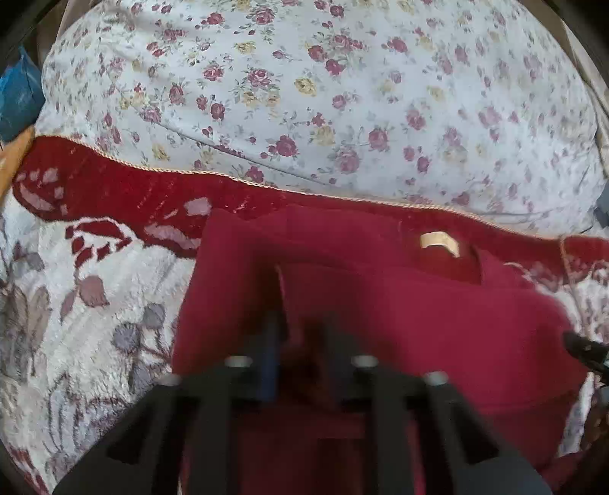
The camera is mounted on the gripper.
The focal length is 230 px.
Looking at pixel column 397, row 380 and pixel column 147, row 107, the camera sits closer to pixel column 397, row 380.
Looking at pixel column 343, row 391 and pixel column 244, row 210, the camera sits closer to pixel column 343, row 391.
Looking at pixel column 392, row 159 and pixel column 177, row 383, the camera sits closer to pixel column 177, row 383.
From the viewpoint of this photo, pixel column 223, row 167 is 27.0 centimetres away.
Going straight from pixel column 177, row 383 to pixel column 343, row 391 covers 5.6 centimetres.
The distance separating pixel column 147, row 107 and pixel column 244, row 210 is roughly 21.1 centimetres.
